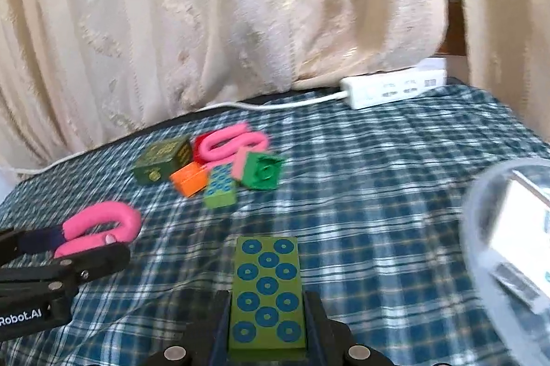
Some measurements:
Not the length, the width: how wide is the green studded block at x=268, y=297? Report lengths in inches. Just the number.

1.2

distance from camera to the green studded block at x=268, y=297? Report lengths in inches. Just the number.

4.6

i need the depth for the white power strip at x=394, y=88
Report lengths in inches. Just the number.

14.6

